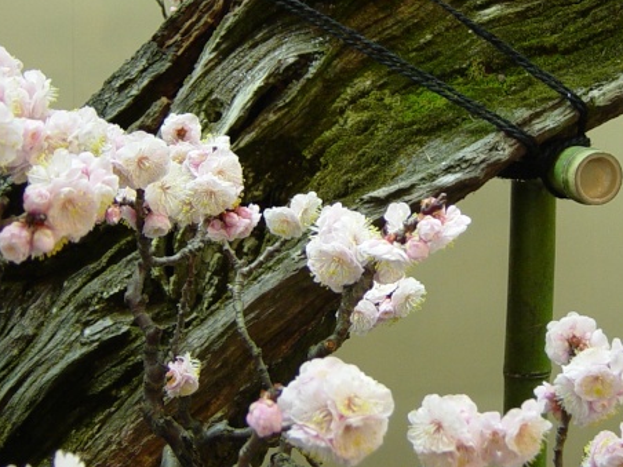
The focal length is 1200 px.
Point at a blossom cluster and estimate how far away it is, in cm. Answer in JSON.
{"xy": [368, 248], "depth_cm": 38.4}
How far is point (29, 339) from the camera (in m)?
0.545
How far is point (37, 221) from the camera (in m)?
0.352
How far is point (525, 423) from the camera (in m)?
0.356
